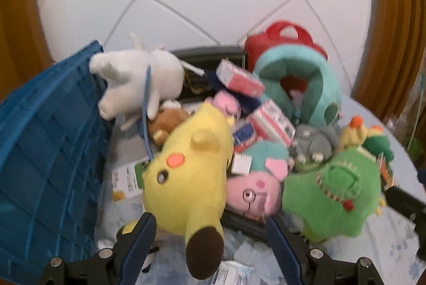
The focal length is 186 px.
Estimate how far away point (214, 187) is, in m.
0.241
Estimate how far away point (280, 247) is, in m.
0.086
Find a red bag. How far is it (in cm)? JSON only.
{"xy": [285, 37], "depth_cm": 47.2}
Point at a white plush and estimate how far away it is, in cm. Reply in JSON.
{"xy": [137, 82], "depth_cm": 35.0}
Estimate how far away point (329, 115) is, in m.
0.382
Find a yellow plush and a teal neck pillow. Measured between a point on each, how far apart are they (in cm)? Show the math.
Yellow plush: at (189, 171), depth ≈ 23.4 cm
Teal neck pillow: at (309, 84), depth ≈ 39.9 cm
Difference in the image plane ≈ 36.2 cm
Depth difference = 39.9 - 23.4 = 16.5 cm
Straight-line distance = √(difference in the image plane² + depth difference²) = √(36.2² + 16.5²) = 39.8 cm
